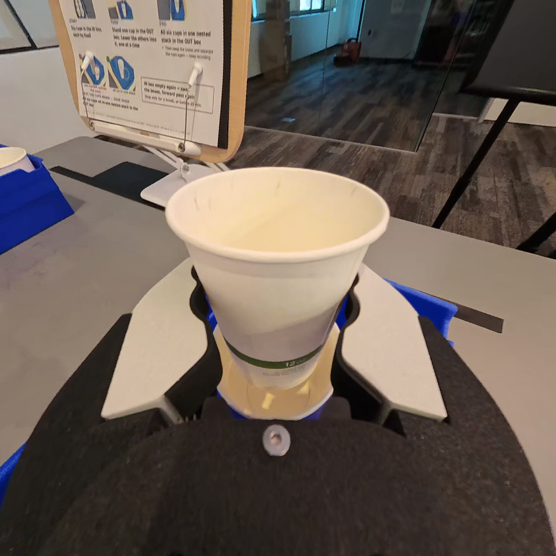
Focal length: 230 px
distance camera to the instruction board at x=150, y=69 (centimetres)	31
the white paper cup at x=276, y=270 depth (from camera) (centimetres)	7
farther target (the surface at x=309, y=219, the surface at x=181, y=40)	surface at x=181, y=40
the surface at x=239, y=48 depth from viewpoint (centimetres)	25
est. distance the instruction board at x=150, y=69 to the white paper cup at x=276, y=270 (centimetres)	40
depth at the surface at x=302, y=197 (centimetres)	13
greater camera distance (the surface at x=112, y=333, the surface at x=475, y=317)	surface at x=475, y=317
the surface at x=303, y=10 camera depth (centimetres)	448
